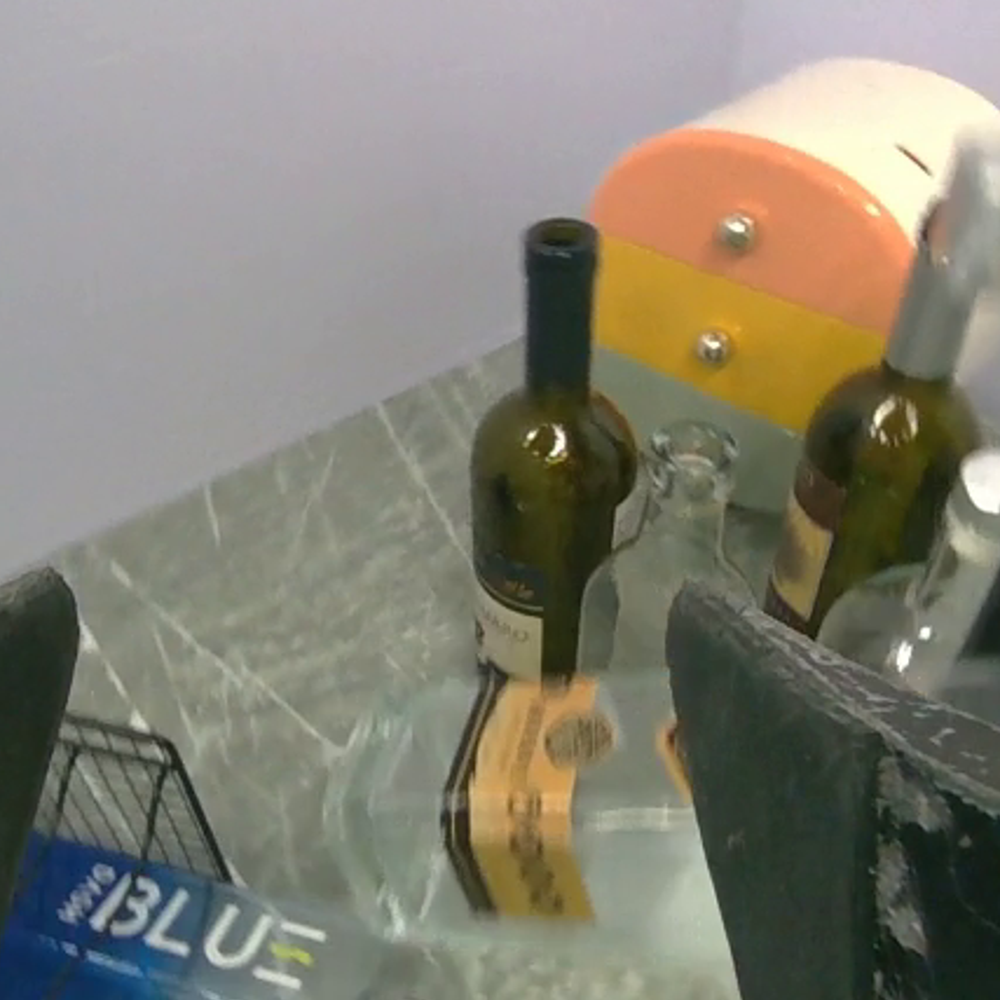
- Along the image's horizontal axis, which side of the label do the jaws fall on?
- Left
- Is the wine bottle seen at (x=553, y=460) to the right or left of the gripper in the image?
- Right
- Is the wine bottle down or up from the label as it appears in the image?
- Up
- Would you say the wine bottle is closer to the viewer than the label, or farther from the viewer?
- Farther
